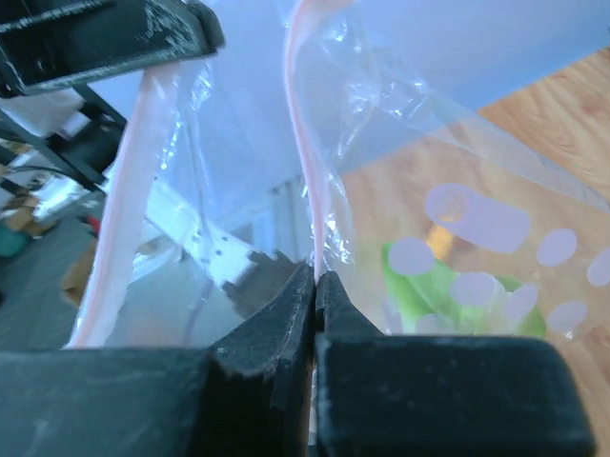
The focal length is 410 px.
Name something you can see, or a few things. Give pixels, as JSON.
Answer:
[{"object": "zip-top bag", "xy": [392, 105]}]

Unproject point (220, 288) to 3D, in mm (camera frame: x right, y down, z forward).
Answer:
(-99, 72, 495)

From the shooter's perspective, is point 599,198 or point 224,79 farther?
point 224,79

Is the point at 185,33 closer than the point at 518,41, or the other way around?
the point at 185,33

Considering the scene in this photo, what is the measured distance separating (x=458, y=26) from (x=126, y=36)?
0.602 meters

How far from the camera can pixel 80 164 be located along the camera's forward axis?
503 mm

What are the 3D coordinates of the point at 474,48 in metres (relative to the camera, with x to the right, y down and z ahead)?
(0.274, -0.292, 0.637)

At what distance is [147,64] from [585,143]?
570mm

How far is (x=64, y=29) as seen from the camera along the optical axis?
15.6 centimetres

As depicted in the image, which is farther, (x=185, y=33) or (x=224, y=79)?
(x=224, y=79)

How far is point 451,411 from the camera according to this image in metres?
0.030

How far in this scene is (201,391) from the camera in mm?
37

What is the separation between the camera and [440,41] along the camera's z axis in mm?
625

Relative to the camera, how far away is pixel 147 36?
14.7 cm

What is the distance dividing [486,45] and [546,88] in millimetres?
117

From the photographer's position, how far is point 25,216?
391.6cm

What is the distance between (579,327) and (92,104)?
633mm

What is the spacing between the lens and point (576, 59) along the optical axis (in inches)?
25.55
